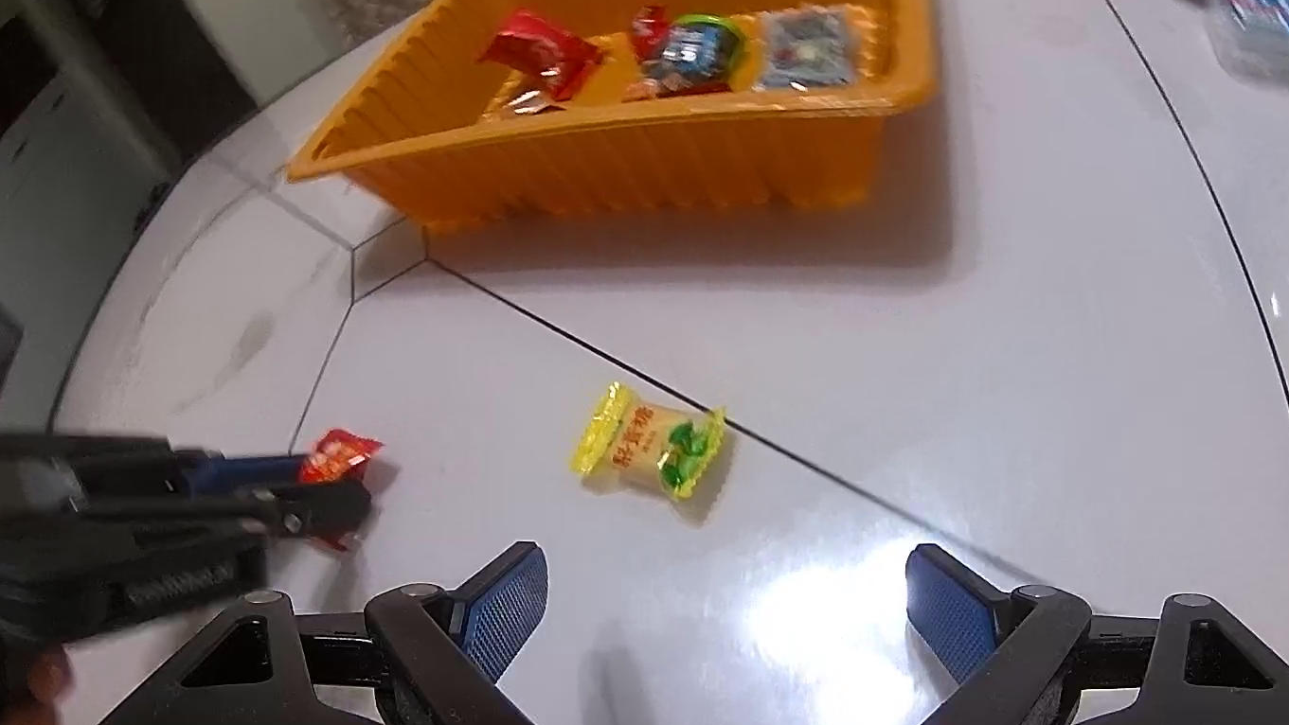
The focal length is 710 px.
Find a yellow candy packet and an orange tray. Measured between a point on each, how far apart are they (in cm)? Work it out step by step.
Yellow candy packet: at (656, 446), depth ≈ 20.9 cm
Orange tray: at (661, 147), depth ≈ 23.9 cm
Offset across the image ≈ 10.2 cm
Depth offset = 23.9 − 20.9 = 3.0 cm
Distance = √(offset across the image² + depth offset²) = √(10.2² + 3.0²) = 10.6 cm
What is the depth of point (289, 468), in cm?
23.0
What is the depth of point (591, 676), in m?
0.189
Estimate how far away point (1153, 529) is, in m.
0.171
